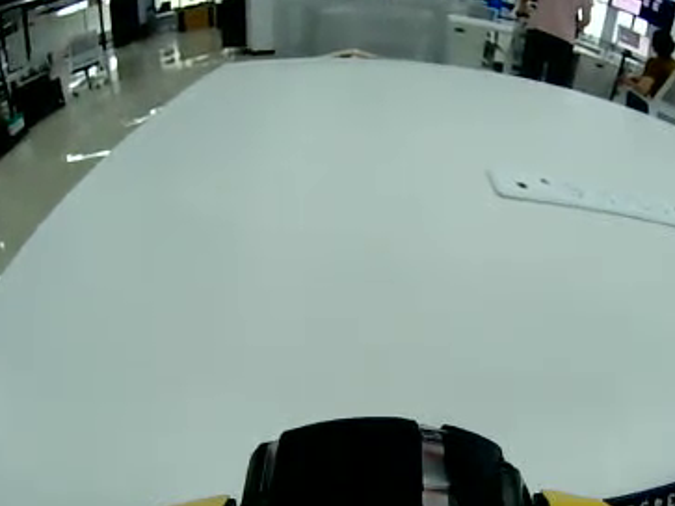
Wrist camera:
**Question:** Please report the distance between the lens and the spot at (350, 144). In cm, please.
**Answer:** 41.2

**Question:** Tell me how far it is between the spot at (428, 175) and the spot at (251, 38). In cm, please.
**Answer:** 550.1

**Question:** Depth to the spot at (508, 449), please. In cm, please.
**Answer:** 15.5

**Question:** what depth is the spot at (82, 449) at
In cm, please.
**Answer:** 15.6

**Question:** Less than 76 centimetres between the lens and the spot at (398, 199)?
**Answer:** Yes

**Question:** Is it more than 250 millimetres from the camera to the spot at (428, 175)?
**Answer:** Yes

